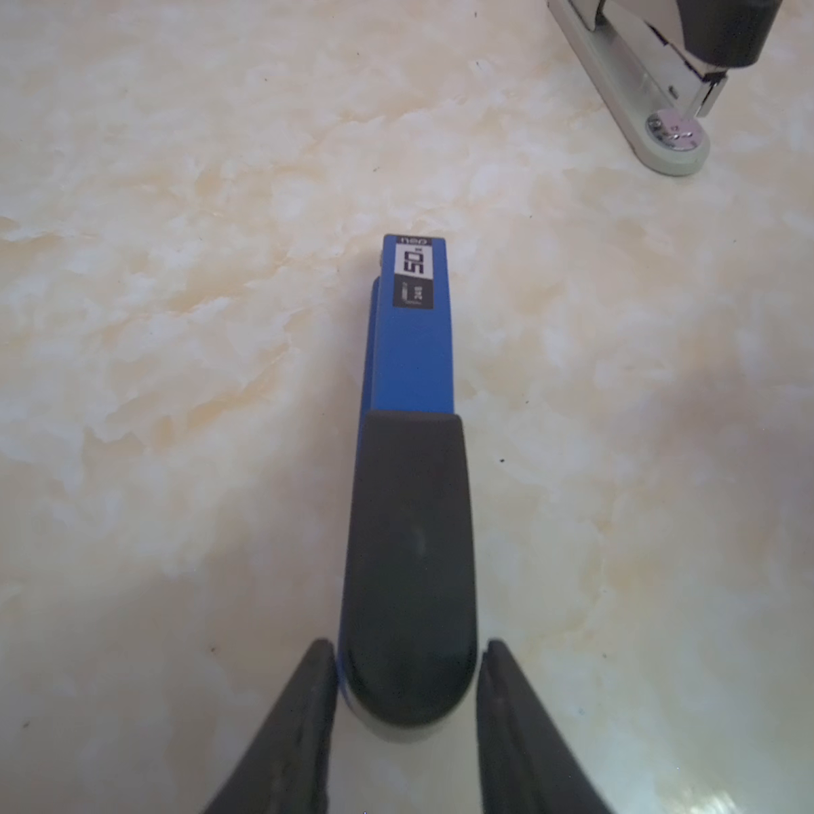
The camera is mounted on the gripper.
How much lateral travel brings the tool tip in line with the pale small stapler? Report lengths in m.
=> 0.131 m to the right
Project the fingertip-to-pale small stapler vector onto the approach axis: how long is it? Report lengths in m.
=> 0.214 m
